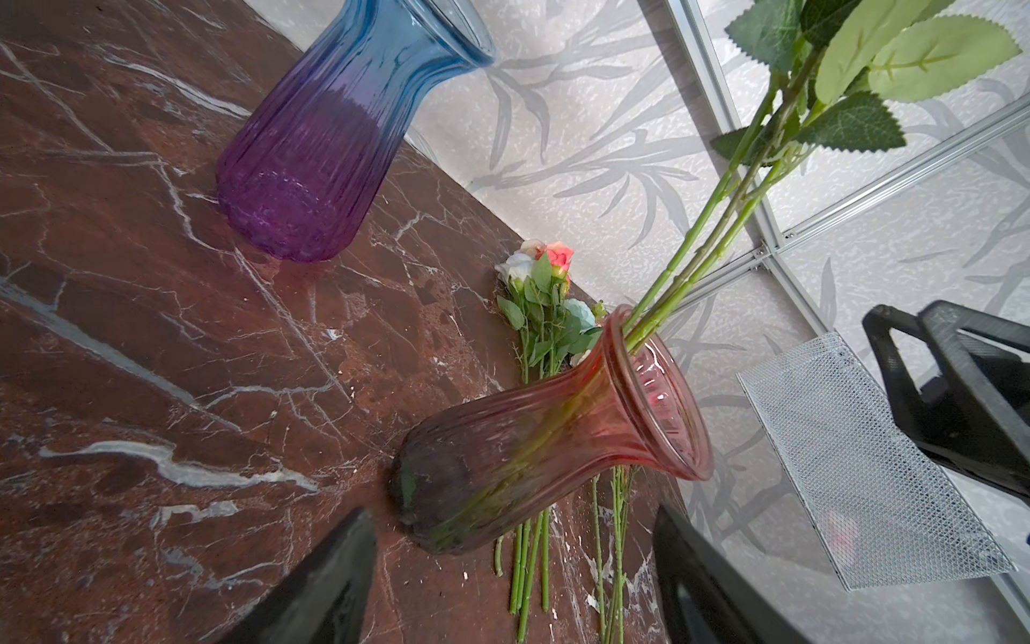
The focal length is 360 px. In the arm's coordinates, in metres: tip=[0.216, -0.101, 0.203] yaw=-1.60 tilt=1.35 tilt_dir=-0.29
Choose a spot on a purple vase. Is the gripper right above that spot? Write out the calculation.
Purple vase: at (306, 162)
Going straight down, the gripper lands at: (227, 617)
Gap right in the image ≈ -0.090 m (measured in the arm's xy plane; from this camera angle, the point appears right of the landing spot)
Gap up in the image ≈ 0.221 m
Image right, in the arm's axes = (cos(yaw), sin(yaw)) = (cos(-1.60), sin(-1.60)) = (-0.029, -1.000)
Image up, in the arm's axes = (-sin(yaw), cos(yaw)) = (1.000, -0.029)
Move = gap right × image right + gap up × image up = -0.090 × (-0.029, -1.000) + 0.221 × (1.000, -0.029) = (0.224, 0.084) m
Target = tip + move = (0.216, -0.101) + (0.224, 0.084) = (0.440, -0.017) m
Distance to move = √(0.224² + 0.084²) = 0.239 m
Lined up (within 0.02 m)? 0.239 ≥ 0.02, so no
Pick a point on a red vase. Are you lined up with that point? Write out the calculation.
Red vase: at (488, 461)
Going straight down, the gripper lands at: (227, 617)
Gap right in the image ≈ 0.086 m
Gap up in the image ≈ 0.075 m
Image right, in the arm's axes = (cos(yaw), sin(yaw)) = (cos(-1.60), sin(-1.60)) = (-0.029, -1.000)
Image up, in the arm's axes = (-sin(yaw), cos(yaw)) = (1.000, -0.029)
Move = gap right × image right + gap up × image up = 0.086 × (-0.029, -1.000) + 0.075 × (1.000, -0.029) = (0.073, -0.088) m
Target = tip + move = (0.216, -0.101) + (0.073, -0.088) = (0.289, -0.189) m
Distance to move = √(0.073² + (-0.088)²) = 0.114 m
Lined up (within 0.02 m)? 0.114 ≥ 0.02, so no
